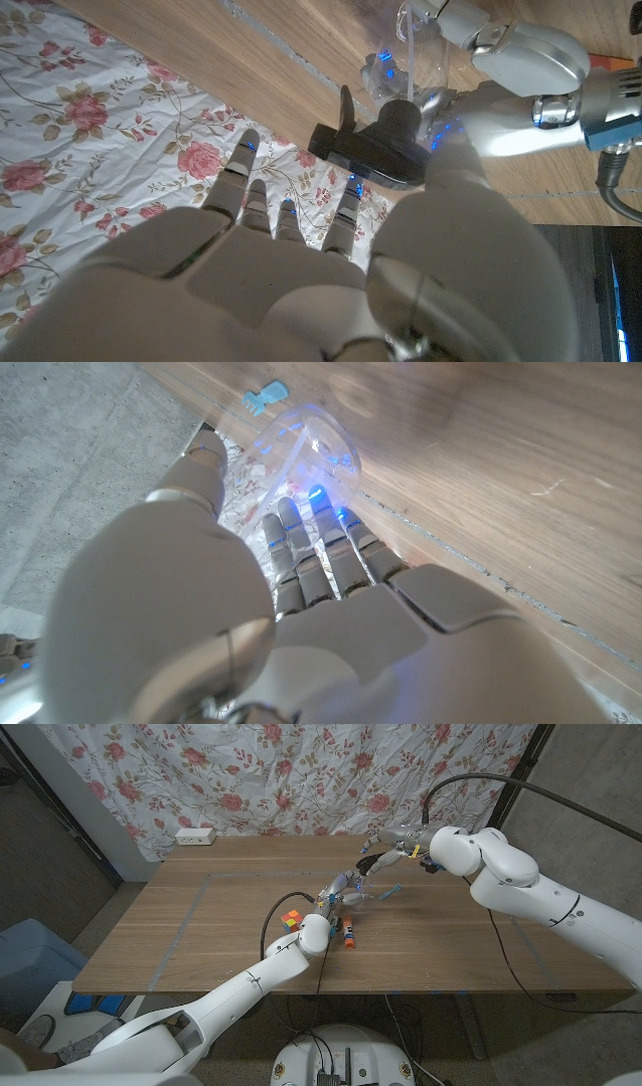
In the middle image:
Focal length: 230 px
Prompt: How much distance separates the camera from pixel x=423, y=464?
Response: around 160 mm

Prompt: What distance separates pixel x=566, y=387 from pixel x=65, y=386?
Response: around 833 mm

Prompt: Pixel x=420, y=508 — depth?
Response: around 227 mm

